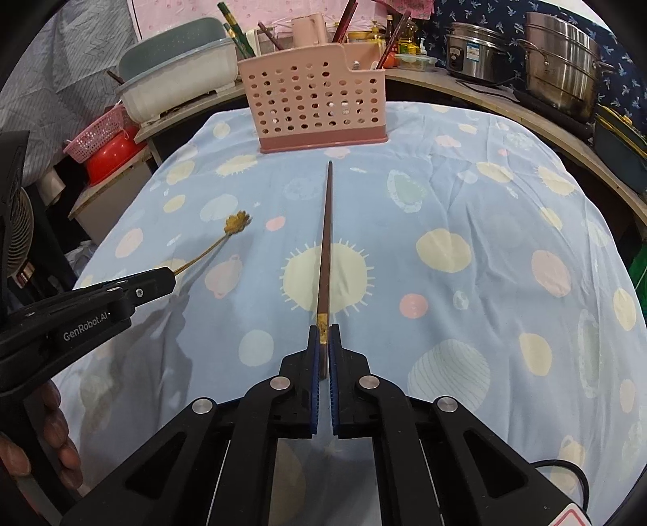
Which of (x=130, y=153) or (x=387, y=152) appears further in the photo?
(x=130, y=153)

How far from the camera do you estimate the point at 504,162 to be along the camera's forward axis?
0.824 ft

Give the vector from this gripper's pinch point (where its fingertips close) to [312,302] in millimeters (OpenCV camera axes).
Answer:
(-10, -16, 37)

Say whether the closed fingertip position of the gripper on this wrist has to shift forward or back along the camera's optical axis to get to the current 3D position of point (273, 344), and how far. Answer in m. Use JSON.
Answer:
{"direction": "forward", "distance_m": 0.020}

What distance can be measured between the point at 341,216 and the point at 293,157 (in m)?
0.15

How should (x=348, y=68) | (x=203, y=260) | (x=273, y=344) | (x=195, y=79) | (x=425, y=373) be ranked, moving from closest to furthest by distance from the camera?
1. (x=425, y=373)
2. (x=273, y=344)
3. (x=203, y=260)
4. (x=348, y=68)
5. (x=195, y=79)

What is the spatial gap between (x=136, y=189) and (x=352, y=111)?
2.330 ft

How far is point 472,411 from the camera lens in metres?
0.10

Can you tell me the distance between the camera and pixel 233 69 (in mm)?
573

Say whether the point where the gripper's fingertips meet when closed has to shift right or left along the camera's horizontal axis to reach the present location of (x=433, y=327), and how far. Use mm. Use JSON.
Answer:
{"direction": "right", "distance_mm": 67}

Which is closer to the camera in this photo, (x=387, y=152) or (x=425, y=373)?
(x=425, y=373)

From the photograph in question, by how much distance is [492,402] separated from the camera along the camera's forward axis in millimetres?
104

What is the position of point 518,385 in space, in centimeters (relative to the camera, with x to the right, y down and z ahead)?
(11.6, 6.8, 10.6)

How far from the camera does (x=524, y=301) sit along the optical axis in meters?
0.14

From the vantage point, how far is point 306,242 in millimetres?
203

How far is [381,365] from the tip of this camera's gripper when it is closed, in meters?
0.04

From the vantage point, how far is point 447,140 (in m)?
0.30

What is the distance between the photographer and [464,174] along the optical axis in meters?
0.24

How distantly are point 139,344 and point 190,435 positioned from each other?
15.3 centimetres

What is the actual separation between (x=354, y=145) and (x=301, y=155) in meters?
0.07

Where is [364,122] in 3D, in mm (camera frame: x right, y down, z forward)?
(52, -201, 292)

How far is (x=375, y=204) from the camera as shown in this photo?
0.738 ft

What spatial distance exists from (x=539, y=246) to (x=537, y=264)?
0.081ft

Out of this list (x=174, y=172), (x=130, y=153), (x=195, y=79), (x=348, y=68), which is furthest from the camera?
(x=130, y=153)

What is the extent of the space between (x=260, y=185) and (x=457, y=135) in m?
0.31

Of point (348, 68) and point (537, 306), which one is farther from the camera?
point (348, 68)

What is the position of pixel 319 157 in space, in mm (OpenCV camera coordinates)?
(-8, -146, 297)
